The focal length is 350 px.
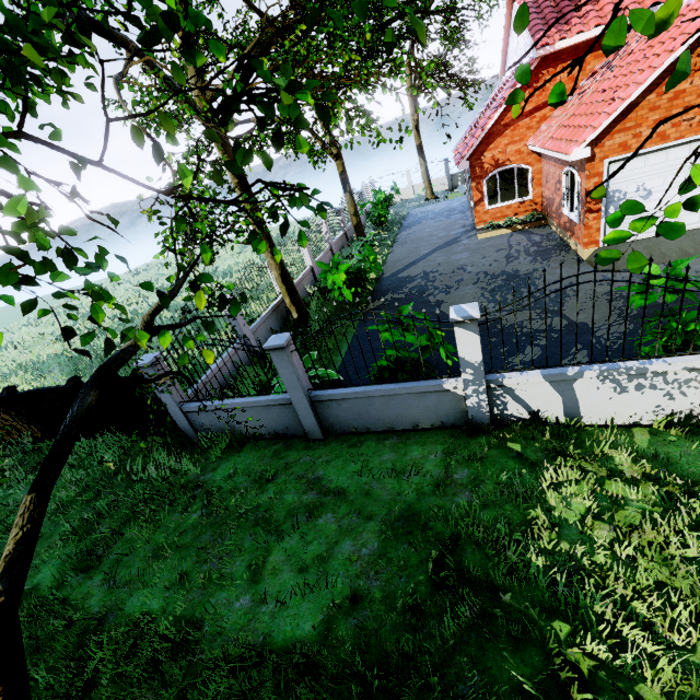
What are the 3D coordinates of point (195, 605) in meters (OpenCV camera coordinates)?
(-2.19, 3.61, 4.95)

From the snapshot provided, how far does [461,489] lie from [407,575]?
1.48m

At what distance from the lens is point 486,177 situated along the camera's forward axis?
16.0m

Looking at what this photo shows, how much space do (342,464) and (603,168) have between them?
11044 millimetres

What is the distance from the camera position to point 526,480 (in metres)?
5.13

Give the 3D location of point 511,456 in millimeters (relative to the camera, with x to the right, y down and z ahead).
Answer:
(2571, 1700, 5578)

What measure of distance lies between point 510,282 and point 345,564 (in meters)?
10.1

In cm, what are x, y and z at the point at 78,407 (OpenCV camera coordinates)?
(-183, 39, 235)

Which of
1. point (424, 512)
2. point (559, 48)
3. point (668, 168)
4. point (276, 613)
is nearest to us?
point (276, 613)

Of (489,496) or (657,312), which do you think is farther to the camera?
(657,312)

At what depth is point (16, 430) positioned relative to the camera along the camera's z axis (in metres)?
10.5

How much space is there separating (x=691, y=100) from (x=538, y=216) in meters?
6.61

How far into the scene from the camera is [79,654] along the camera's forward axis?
479 cm

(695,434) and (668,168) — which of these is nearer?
(695,434)

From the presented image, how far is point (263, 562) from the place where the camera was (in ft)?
17.1

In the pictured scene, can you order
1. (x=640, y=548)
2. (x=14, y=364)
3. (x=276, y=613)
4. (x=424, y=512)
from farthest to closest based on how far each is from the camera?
(x=14, y=364)
(x=424, y=512)
(x=276, y=613)
(x=640, y=548)

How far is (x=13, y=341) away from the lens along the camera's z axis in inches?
979

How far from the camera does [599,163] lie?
10.0 m

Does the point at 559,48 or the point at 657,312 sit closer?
the point at 657,312

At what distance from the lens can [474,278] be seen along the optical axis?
12750 mm

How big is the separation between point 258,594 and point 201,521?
1.87m

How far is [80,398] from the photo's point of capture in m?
2.39

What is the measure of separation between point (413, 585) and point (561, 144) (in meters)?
12.6
